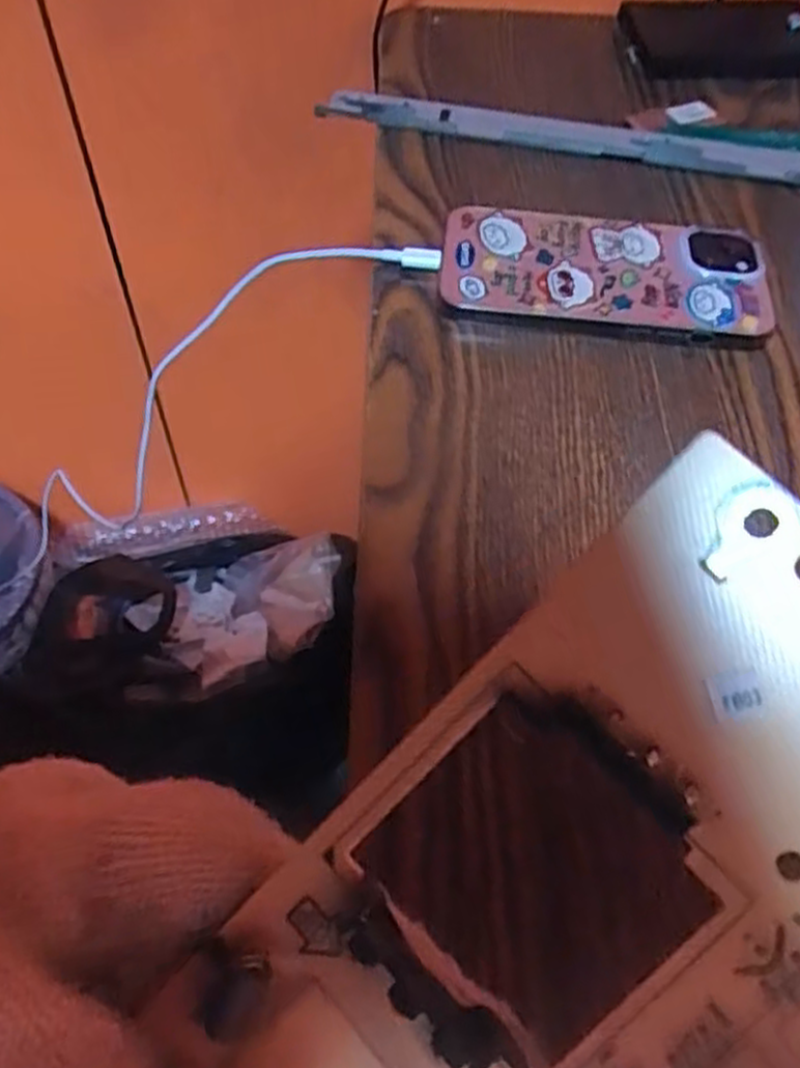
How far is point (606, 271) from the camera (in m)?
0.343
